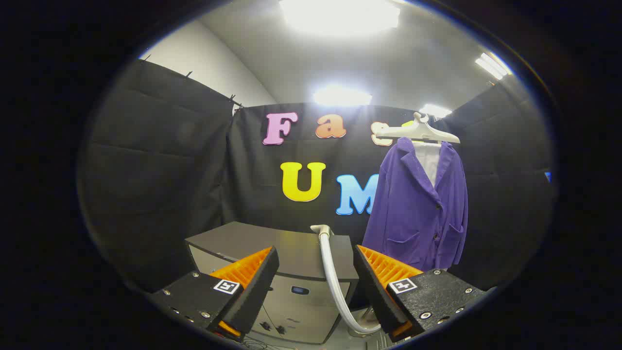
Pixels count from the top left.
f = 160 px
Say which is nearer to the lens: the pale steamer hose @ (335, 286) or pixel (293, 94).
[A] pixel (293, 94)
[B] the pale steamer hose @ (335, 286)
B
Which one's further back, the grey cabinet @ (287, 257) or pixel (290, 146)?
[A] pixel (290, 146)
[B] the grey cabinet @ (287, 257)
A
closer to camera: pixel (305, 223) or pixel (448, 212)?
[A] pixel (305, 223)
[B] pixel (448, 212)
B
How far from the camera would you say the bench @ (252, 243) is?
[A] 46.5 cm
[B] 66.1 cm
A
